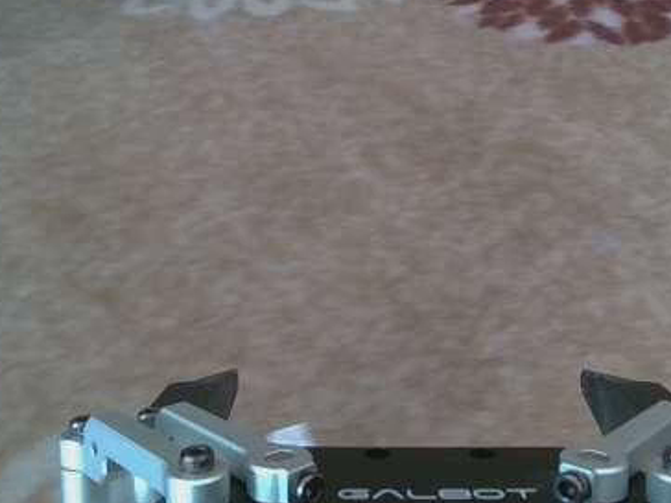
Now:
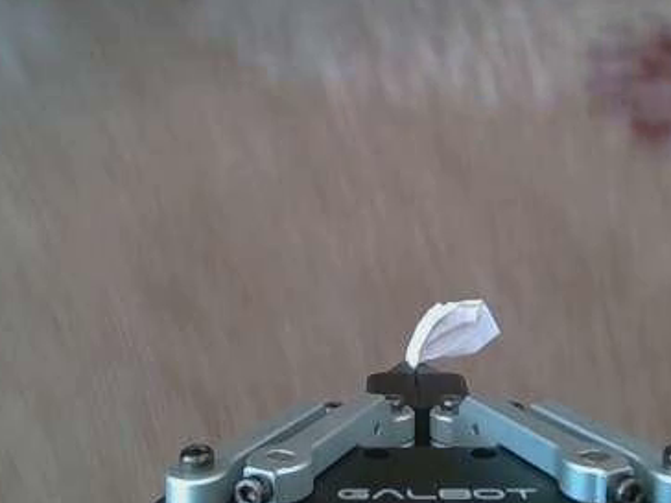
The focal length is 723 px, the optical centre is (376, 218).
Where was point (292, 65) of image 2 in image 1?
[159, 4]
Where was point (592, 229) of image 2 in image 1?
[451, 109]
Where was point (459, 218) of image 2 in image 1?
[330, 116]
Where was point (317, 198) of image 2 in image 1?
[196, 116]
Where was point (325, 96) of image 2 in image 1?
[194, 28]
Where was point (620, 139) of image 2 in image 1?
[472, 32]
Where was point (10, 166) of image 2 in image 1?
out of view
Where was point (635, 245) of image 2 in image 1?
[489, 118]
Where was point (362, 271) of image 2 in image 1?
[244, 172]
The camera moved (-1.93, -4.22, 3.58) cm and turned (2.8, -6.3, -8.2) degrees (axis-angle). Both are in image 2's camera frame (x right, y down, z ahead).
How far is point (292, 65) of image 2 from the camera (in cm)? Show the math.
Match in image 1: (159, 4)
Lens distortion: small
Corrected for the turn = (159, 4) rotated by (-2.8, 6.3, 8.2) degrees = (274, 24)
Disparity in y = 24 − 65 = -41 px
Pixels from centre = 24 − 218 = -194 px
Depth = (focal length × move down − pixels from centre × move ahead) ÷ disparity = (723 × (-4.22) − (-194) × 3.58) ÷ (-41) = (-3051.06 − (-694.52)) ÷ (-41) = -2356.54 ÷ (-41) = 57.5 cm
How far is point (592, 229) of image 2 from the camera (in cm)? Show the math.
Match in image 1: (451, 109)
Lens distortion: small
Corrected for the turn = (451, 109) rotated by (-2.8, 6.3, 8.2) degrees = (544, 161)
Disparity in y = 161 − 229 = -68 px
Pixels from centre = 161 − 218 = -57 px
Depth = (focal length × move down − pixels from centre × move ahead) ÷ disparity = (723 × (-4.22) − (-57) × 3.58) ÷ (-68) = (-3051.06 − (-204.06)) ÷ (-68) = -2847 ÷ (-68) = 41.9 cm
